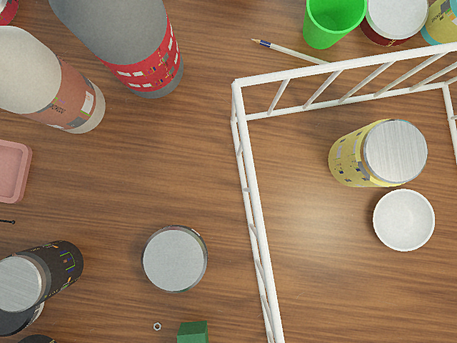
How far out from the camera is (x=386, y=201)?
1.817ft

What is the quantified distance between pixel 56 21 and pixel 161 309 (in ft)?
1.380

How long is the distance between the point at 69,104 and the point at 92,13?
16.2 cm

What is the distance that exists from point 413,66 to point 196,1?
1.028 feet

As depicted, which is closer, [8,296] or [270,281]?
[270,281]

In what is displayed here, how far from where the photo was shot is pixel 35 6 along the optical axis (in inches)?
22.59

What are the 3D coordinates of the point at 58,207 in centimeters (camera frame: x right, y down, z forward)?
(-23.2, 4.9, 56.2)

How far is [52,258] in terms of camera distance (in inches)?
18.64

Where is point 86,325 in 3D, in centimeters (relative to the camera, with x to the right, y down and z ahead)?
(-19.1, 20.7, 55.6)

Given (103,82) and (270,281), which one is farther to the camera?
(103,82)

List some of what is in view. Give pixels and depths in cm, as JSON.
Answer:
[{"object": "pencil", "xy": [290, 51], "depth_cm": 56.5}, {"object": "cup", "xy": [330, 20], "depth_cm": 56.9}]

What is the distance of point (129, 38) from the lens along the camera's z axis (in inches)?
13.98

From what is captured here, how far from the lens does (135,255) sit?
1.836 feet

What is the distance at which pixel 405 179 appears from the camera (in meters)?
0.419

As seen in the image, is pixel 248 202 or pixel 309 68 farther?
pixel 248 202

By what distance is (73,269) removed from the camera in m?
0.516

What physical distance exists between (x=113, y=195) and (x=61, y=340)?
206 millimetres

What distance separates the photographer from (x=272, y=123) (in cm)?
56.7
